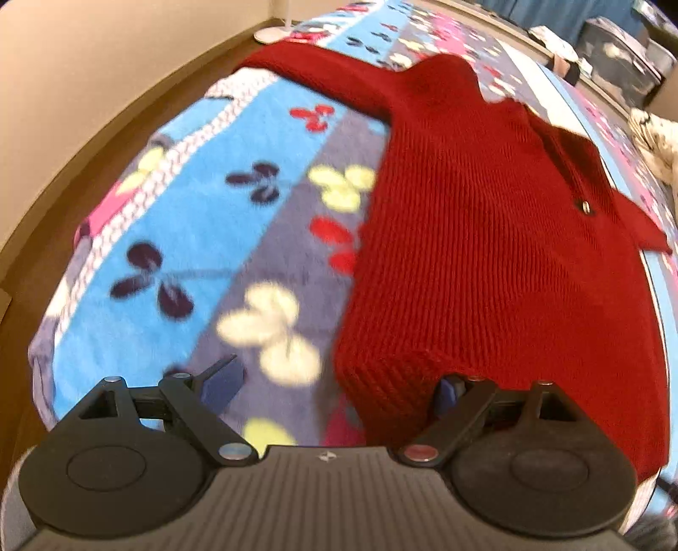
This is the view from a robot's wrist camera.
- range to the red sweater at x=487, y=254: 25.7 cm
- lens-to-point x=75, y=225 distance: 72.7 cm
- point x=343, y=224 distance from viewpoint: 25.8 cm
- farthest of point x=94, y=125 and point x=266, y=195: Point x=94, y=125
